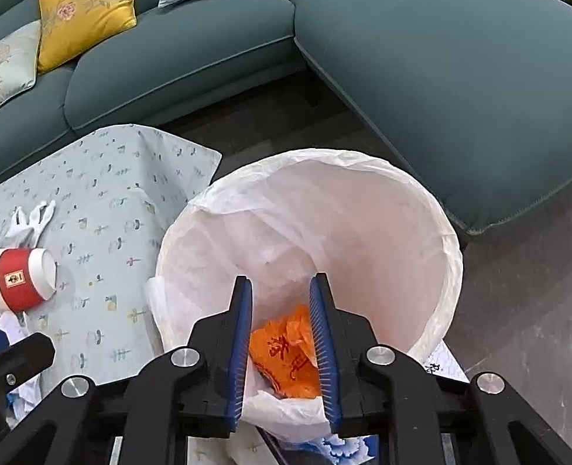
What's the range from the camera to the teal sectional sofa at <453, 51>?
[A] 16.7 centimetres
[B] 52.4 centimetres
[C] 29.6 centimetres
[D] 92.8 centimetres
Answer: [B]
Say which is more distant from the camera: pixel <284, 111> or the white-lined round trash bin at <444, 250>.
[A] pixel <284, 111>
[B] the white-lined round trash bin at <444, 250>
Answer: [A]
How far is it from pixel <98, 416> over to the white-lined round trash bin at <444, 250>?
[A] 118.7 centimetres
[B] 54.8 centimetres
[C] 25.3 centimetres
Answer: [C]
If I'm looking through this camera, how far away is pixel <98, 416>?
[A] 6.9 centimetres
[B] 14.6 centimetres
[C] 66.5 centimetres
[D] 31.2 centimetres
Answer: [A]
